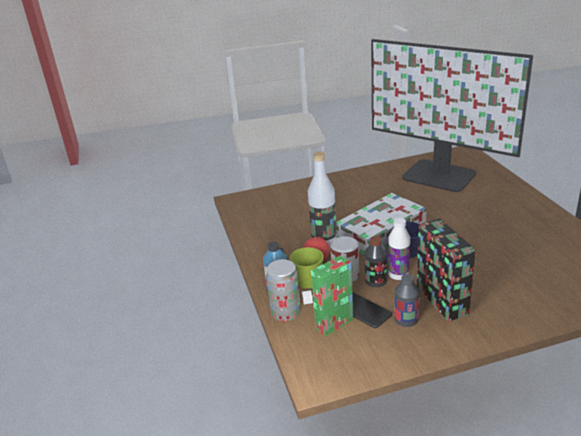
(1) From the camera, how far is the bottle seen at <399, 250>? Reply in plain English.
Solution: The bottle seen at <399, 250> appears at a camera distance of 5.2ft.
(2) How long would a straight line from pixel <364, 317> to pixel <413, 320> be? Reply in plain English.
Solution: The distance separating pixel <364, 317> and pixel <413, 320> is roughly 0.4ft.
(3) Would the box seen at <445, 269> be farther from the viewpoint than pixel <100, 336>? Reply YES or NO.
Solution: NO
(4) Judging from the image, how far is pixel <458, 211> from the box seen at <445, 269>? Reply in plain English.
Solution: The straight-line distance between pixel <458, 211> and the box seen at <445, 269> is 1.7ft.
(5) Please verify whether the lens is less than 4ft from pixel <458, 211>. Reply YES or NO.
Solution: NO
